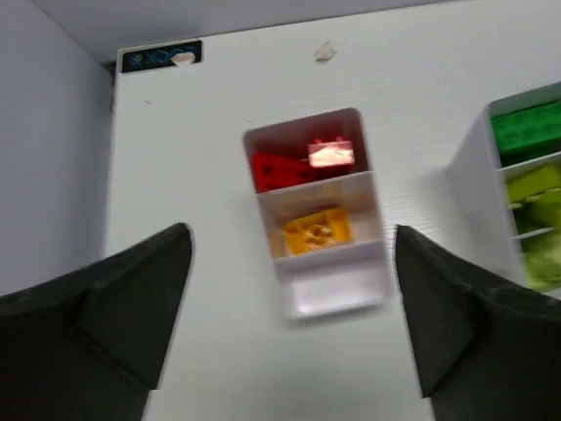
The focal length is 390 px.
If this photo were printed mirror-reversed across a two-page spread, which page would the dark green lego located at (x=522, y=130) be on, left or right?
A. left B. right
=> A
To move the dark green lego located at (x=522, y=130) farther from the frame's centre, would a right or left pan of the camera help?
A. left B. right
=> A
